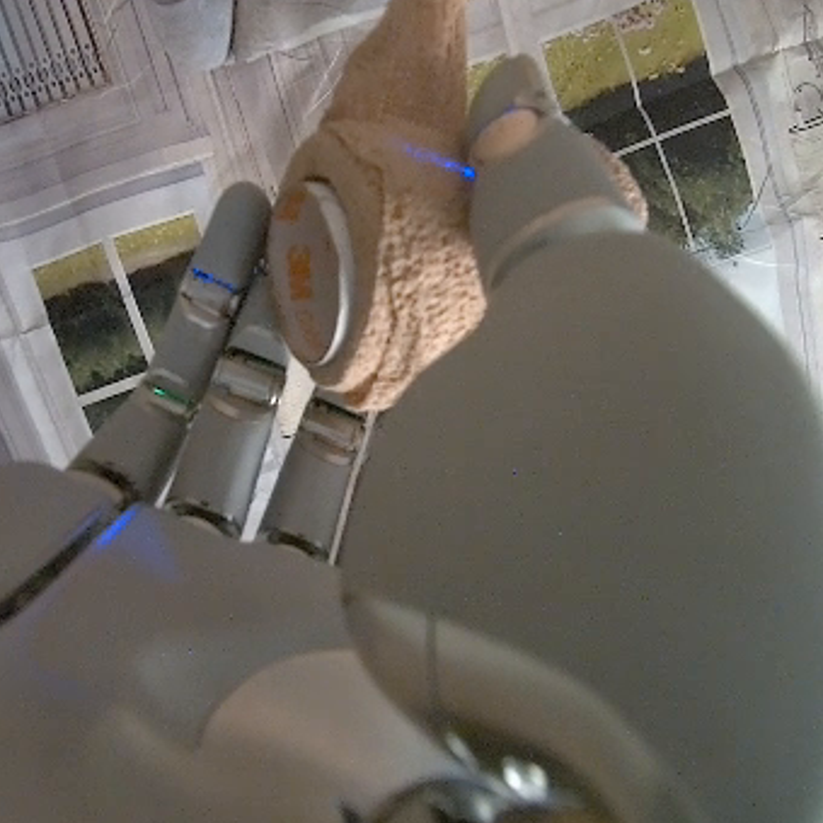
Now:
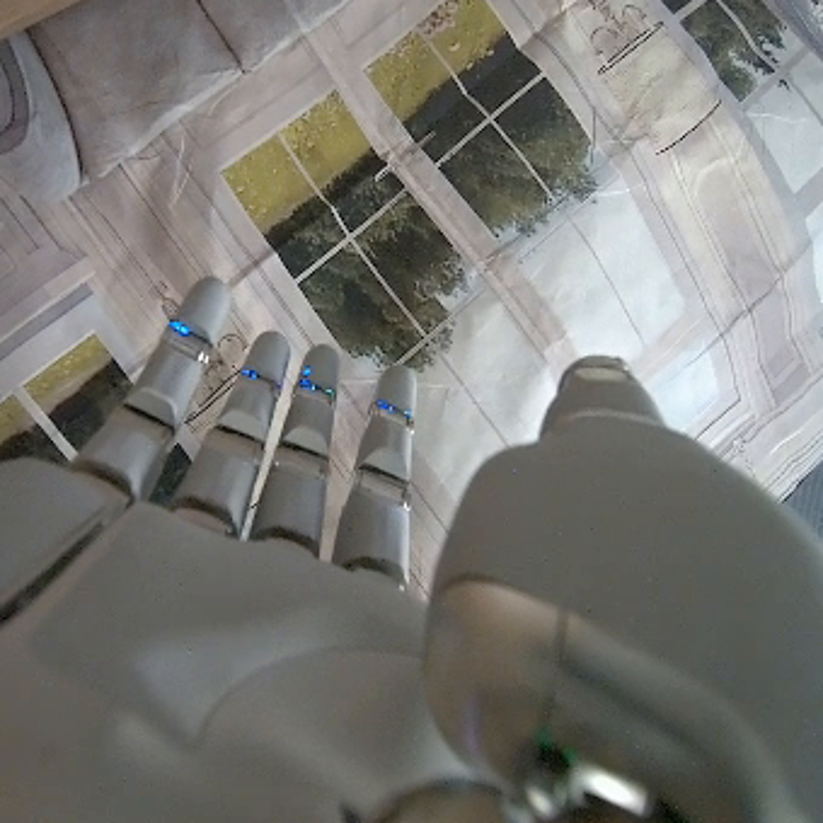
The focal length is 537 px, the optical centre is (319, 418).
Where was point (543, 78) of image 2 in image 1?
[727, 116]
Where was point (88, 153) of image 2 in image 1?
[242, 33]
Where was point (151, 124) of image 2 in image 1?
[311, 25]
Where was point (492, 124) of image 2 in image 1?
[656, 146]
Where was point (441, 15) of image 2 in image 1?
[643, 13]
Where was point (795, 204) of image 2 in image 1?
out of view
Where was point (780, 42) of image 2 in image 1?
out of view
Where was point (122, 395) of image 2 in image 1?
hidden
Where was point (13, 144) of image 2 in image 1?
out of view
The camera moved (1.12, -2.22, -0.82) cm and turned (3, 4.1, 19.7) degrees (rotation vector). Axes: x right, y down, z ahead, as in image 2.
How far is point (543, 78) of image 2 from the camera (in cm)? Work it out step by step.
Match in image 1: (727, 116)
Lens distortion: small, but non-square pixels can throw off triangulation
Estimated depth ≈ 58.8 cm
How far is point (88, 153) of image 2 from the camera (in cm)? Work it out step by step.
Match in image 1: (242, 33)
Lens distortion: small, but non-square pixels can throw off triangulation
Estimated depth ≈ 52.9 cm
